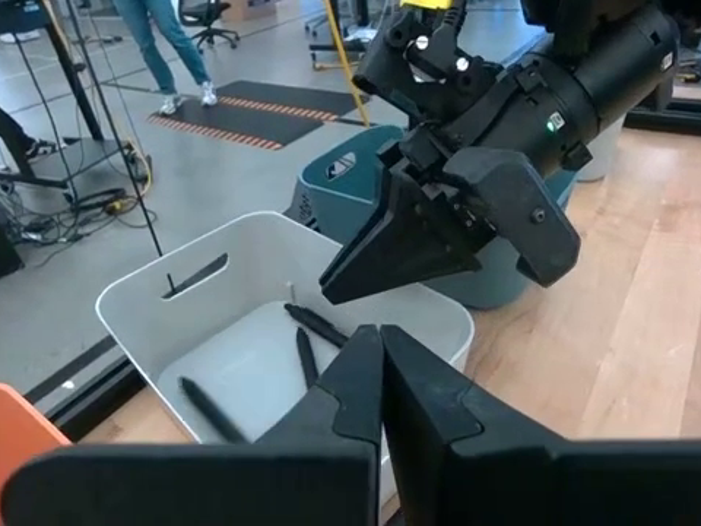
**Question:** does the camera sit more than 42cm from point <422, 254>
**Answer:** nope

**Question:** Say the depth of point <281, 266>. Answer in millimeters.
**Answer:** Maybe 363mm.

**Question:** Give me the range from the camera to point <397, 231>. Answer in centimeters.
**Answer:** It's about 22.9cm away.

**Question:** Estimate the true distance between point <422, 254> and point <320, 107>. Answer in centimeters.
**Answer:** About 341.4cm.

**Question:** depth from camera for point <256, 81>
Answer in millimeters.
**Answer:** I'd estimate 4203mm.

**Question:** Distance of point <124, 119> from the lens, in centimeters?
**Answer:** Approximately 367.1cm.

